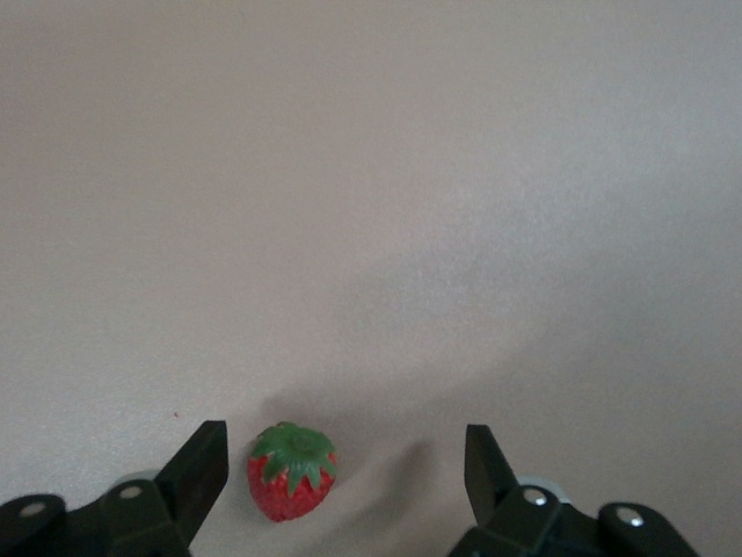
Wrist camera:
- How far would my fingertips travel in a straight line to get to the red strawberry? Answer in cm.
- 2.1cm
